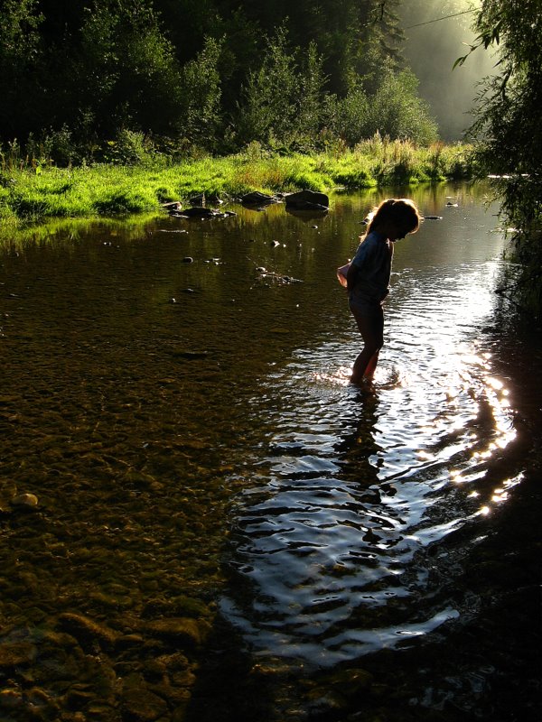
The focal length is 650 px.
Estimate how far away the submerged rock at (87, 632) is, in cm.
297.1
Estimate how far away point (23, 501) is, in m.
3.98
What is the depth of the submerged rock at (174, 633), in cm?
299.0
